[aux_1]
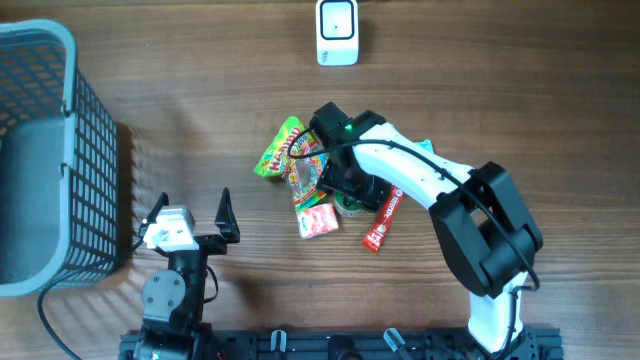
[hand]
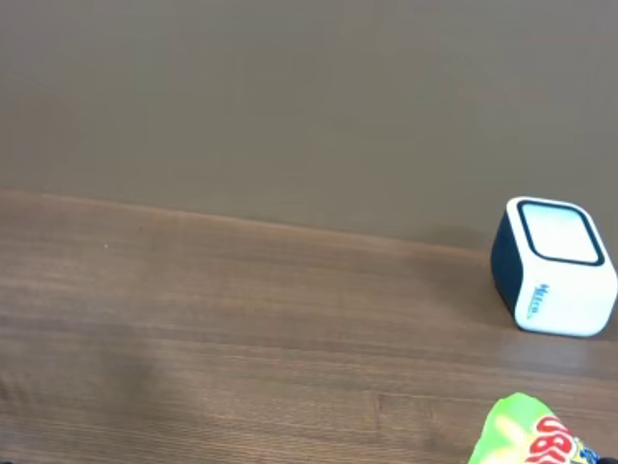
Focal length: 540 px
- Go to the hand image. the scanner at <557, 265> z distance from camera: 47 cm
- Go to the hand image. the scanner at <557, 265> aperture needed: 11 cm
